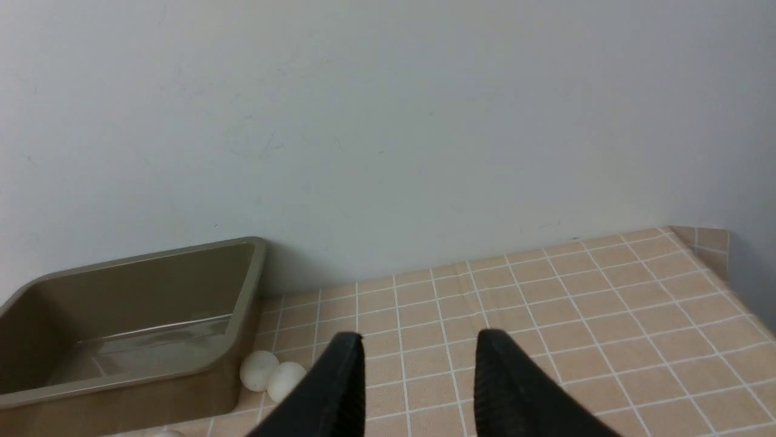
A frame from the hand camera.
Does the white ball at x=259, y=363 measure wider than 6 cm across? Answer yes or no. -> No.
